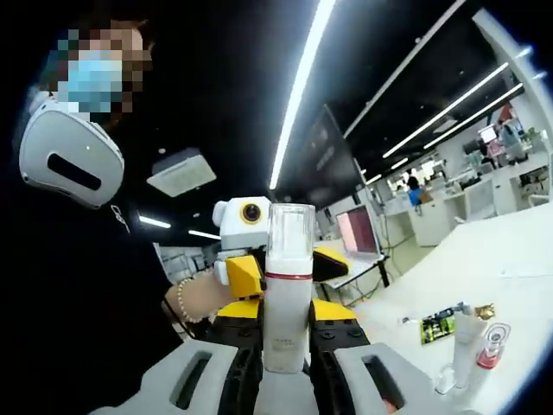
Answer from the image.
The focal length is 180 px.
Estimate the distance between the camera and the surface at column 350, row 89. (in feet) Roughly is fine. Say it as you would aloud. eight feet
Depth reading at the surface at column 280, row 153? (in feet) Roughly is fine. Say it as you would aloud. ten feet
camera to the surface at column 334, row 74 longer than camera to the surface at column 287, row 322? yep
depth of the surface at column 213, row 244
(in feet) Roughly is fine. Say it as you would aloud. nineteen feet
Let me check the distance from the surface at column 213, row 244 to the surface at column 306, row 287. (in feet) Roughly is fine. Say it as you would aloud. twenty-one feet
